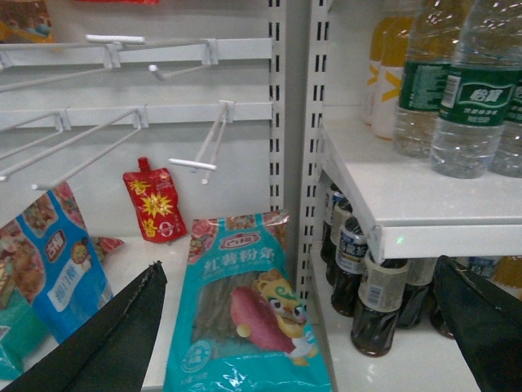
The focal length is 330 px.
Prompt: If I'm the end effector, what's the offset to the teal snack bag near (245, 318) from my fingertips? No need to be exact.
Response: 38 millimeters to the left, then 287 millimeters down, then 226 millimeters forward

